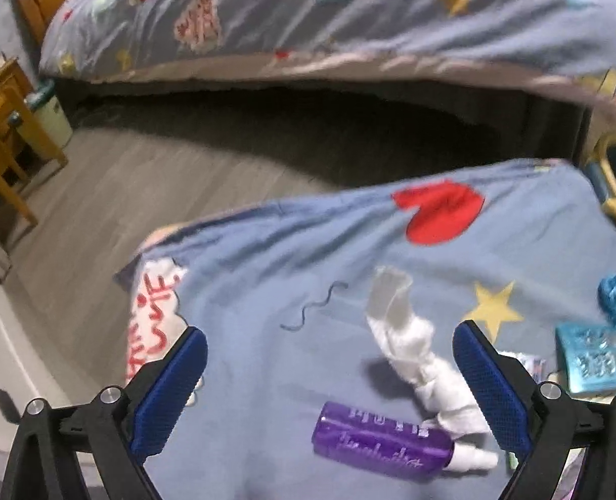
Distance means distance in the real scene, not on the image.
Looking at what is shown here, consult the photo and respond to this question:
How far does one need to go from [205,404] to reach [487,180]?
32.5 cm

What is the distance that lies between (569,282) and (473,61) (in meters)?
0.299

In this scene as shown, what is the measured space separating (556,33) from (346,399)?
1.495 ft

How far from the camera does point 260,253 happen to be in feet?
0.861

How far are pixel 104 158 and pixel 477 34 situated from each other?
3.419 ft

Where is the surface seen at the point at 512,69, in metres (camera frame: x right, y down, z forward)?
(0.251, -0.227, 0.277)

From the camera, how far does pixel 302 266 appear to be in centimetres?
25.5

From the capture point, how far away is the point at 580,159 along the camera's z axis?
0.366m

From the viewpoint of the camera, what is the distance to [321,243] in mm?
258

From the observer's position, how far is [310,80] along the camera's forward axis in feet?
1.741

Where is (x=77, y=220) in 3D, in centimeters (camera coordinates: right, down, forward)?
(-65.0, -7.6, 69.7)

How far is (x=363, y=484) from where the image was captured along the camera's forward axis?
165 mm

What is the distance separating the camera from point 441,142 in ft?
2.108

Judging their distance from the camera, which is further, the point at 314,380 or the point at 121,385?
the point at 121,385

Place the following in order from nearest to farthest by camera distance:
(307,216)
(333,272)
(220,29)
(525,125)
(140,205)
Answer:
(333,272), (307,216), (525,125), (220,29), (140,205)

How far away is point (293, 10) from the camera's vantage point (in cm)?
43.1

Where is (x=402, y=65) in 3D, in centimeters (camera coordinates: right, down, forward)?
(13.5, -27.1, 38.6)

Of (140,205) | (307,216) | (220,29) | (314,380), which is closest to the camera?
(314,380)

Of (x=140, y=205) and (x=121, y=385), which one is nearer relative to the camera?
(x=121, y=385)

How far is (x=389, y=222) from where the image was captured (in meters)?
0.257

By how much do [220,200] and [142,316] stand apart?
42.5 centimetres

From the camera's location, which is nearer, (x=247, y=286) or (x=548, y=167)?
(x=247, y=286)

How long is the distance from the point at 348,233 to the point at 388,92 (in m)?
0.379
